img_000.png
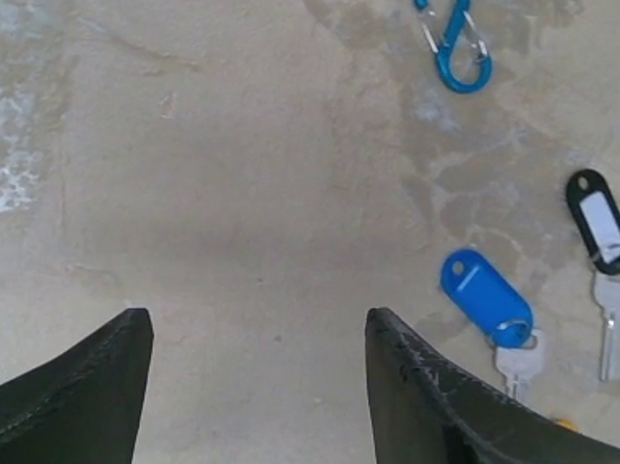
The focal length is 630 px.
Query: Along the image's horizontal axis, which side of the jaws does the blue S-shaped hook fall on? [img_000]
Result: right
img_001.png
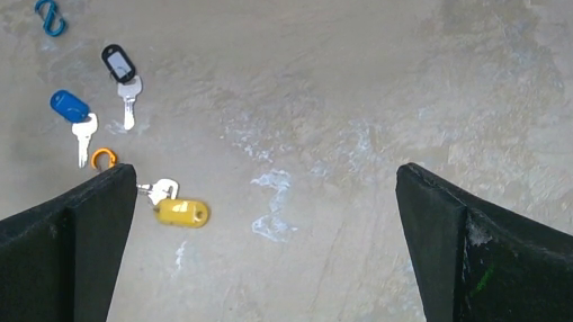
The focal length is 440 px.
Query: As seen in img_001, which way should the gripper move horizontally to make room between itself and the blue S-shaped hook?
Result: right
